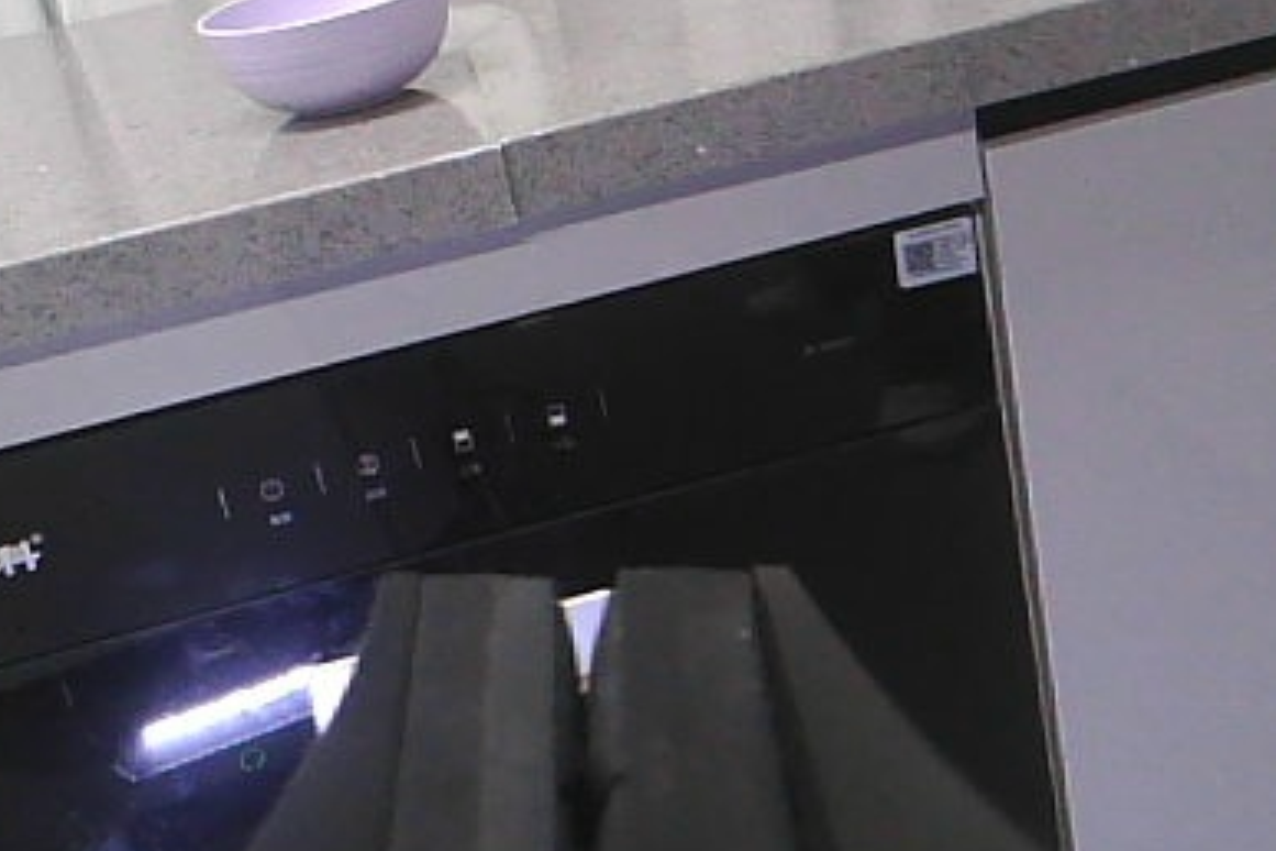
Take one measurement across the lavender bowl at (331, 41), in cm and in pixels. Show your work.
Real size ≈ 11.4 cm
Opposite edges: (225, 68), (446, 13)
Apparent size = √((446 - 225)² + (68 - 13)²) = 228 px
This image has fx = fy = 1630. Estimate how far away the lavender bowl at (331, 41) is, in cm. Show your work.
Depth = focal length × real size / apparent size = 1630 × 11.4 / 228 = 81.5 cm
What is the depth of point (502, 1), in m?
1.037
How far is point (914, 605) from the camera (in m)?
0.860
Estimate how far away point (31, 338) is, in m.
0.735
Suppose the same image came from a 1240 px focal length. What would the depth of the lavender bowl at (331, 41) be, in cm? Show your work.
Depth = focal length × real size / apparent size = 1240 × 11.4 / 228 = 62.0 cm
